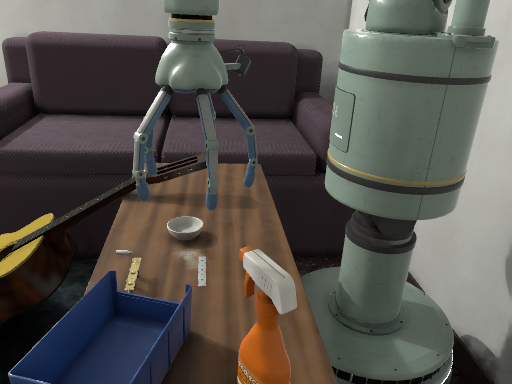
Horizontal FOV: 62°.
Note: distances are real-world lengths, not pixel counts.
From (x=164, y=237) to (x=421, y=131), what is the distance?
1.991ft

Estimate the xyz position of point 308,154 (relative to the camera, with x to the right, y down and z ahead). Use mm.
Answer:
(204, -146, 1673)

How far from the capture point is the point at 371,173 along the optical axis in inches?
32.99

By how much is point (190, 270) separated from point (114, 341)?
0.769 ft

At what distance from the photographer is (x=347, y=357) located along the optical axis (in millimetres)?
958

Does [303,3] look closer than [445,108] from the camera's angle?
No

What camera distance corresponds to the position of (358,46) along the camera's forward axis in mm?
795

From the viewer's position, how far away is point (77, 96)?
197.3 cm

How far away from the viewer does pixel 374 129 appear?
0.808 meters

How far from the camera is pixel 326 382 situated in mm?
644

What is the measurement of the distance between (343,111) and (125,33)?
1.694 meters

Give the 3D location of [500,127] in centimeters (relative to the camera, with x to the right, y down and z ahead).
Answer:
(63.8, -16.8, 112.2)

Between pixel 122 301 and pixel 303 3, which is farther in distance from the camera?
pixel 303 3

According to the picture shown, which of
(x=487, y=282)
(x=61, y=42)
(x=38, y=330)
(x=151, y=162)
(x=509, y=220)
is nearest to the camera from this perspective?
(x=151, y=162)

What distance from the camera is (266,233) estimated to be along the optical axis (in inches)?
41.60

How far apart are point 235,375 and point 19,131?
5.019ft

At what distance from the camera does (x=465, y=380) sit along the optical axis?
1253 mm

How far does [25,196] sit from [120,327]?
3.582 feet

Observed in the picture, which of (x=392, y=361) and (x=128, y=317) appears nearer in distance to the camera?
(x=128, y=317)

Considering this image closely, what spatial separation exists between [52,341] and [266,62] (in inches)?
65.43

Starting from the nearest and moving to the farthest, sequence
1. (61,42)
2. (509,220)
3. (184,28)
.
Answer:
1. (184,28)
2. (509,220)
3. (61,42)

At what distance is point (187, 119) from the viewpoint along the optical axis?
2.060 meters

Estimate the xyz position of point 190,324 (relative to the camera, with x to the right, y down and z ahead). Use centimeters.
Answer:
(-11.0, 22.3, 72.4)
